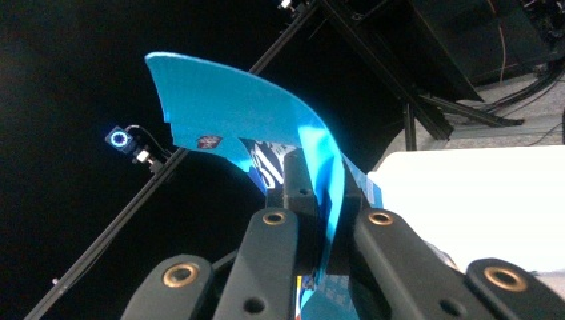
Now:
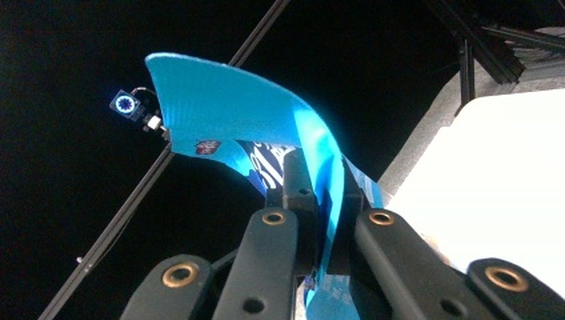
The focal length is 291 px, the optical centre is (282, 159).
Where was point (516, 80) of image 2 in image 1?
[447, 138]
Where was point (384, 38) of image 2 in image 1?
[344, 97]
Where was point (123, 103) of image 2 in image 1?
[117, 137]
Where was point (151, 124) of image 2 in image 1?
[139, 157]
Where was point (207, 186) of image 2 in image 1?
[185, 214]
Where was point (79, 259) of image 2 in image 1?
[55, 280]
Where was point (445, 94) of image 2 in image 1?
[396, 144]
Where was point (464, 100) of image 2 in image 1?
[408, 151]
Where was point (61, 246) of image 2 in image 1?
[39, 267]
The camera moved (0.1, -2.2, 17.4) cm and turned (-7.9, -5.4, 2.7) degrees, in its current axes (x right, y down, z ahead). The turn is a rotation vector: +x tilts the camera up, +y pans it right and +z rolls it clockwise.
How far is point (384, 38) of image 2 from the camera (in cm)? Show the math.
Match in image 1: (344, 97)
Lens distortion: small
Corrected for the turn = (344, 97) rotated by (7.9, 5.4, -2.7) degrees = (372, 48)
Disparity in x = 372 - 384 = -12 px
Pixels from centre = 372 - 282 = 90 px
Depth = (focal length * move right - pixels from centre * move ahead) / disparity = (291 * 0.1 - 90 * 17.4) / (-12) = (29.1 - 1566) / (-12) = -1536.9 / (-12) = 128.1 cm
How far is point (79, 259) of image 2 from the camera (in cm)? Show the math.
Match in image 1: (55, 280)
Lens distortion: small
Corrected for the turn = (55, 280) rotated by (7.9, 5.4, -2.7) degrees = (109, 238)
Disparity in x = 109 - 79 = 30 px
Pixels from centre = 109 - 282 = -173 px
Depth = (focal length * move right - pixels from centre * move ahead) / disparity = (291 * 0.1 - (-173) * 17.4) / 30 = (29.1 - (-3010.2)) / 30 = 3039.3 / 30 = 101.3 cm
